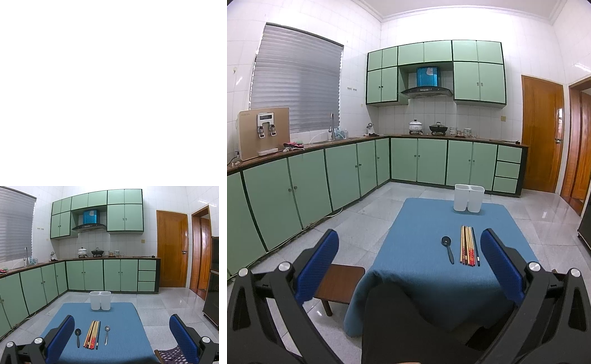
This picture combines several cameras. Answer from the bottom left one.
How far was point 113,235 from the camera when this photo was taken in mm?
2893

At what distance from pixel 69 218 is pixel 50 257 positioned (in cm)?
110.7

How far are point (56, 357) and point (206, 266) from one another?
3.508m

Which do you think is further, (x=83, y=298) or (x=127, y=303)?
(x=83, y=298)

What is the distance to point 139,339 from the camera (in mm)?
511

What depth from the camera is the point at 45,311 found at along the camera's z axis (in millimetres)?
1794

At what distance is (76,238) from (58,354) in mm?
3331

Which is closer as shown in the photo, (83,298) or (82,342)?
(82,342)

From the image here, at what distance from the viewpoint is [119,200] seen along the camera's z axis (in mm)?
2271

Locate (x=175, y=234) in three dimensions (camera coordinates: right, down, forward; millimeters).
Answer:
(1666, -1068, 2589)

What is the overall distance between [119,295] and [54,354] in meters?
2.433

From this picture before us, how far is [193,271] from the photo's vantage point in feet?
8.285

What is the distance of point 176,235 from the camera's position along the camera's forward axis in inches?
101.69

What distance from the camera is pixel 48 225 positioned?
261.5 cm

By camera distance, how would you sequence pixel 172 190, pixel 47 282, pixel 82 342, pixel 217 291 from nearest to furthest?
pixel 82 342 → pixel 217 291 → pixel 47 282 → pixel 172 190

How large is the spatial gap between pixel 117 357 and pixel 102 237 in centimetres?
287.5

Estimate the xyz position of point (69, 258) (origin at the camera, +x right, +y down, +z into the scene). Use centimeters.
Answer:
(-108.9, -45.6, 304.6)

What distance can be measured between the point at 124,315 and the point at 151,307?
1275 mm

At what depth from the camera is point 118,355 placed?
41.7 centimetres

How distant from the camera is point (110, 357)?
16.04 inches

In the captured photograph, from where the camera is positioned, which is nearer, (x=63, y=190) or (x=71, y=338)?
(x=71, y=338)

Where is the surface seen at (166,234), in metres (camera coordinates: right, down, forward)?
(1.436, -1.057, 2.634)

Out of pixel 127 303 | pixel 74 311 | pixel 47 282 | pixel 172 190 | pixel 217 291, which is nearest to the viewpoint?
pixel 74 311
